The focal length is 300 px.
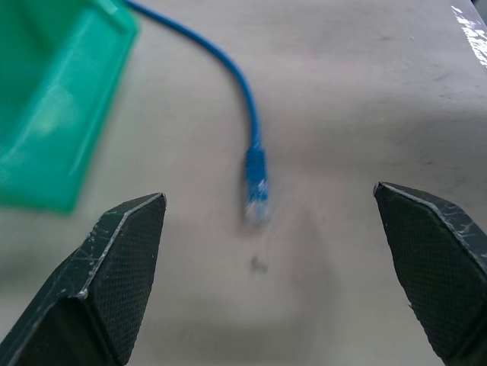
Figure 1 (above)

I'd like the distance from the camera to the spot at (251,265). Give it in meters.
0.12 m
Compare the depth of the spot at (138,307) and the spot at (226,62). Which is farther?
the spot at (226,62)
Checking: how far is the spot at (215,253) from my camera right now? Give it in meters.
0.12 m
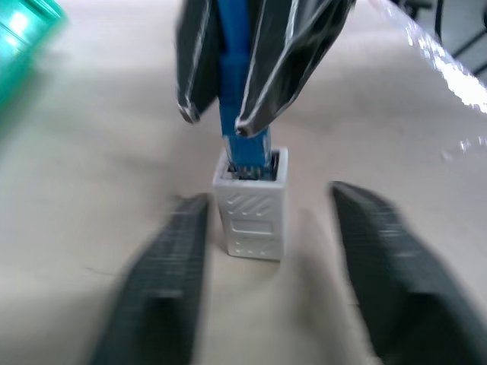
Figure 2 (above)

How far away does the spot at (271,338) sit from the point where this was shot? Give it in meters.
0.08 m
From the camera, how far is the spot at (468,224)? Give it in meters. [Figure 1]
0.07 m
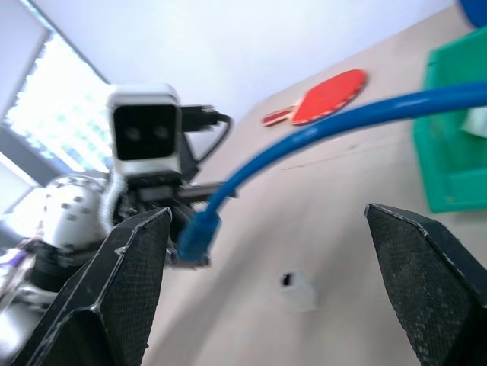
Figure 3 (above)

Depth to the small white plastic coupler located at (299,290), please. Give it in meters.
0.24 m
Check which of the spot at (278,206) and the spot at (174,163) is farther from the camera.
the spot at (278,206)
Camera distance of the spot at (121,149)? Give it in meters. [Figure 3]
0.20 m
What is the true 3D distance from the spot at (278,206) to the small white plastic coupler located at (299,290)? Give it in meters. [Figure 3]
0.17 m
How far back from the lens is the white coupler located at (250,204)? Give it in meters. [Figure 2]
0.10 m
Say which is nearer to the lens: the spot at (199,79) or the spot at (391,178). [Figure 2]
the spot at (199,79)
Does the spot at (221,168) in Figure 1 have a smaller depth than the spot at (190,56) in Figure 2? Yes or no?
no
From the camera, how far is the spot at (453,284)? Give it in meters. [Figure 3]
0.06 m
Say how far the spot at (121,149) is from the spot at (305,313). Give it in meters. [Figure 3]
0.19 m
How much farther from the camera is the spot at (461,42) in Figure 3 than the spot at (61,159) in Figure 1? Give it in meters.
0.14 m
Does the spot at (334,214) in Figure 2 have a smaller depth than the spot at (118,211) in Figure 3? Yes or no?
yes
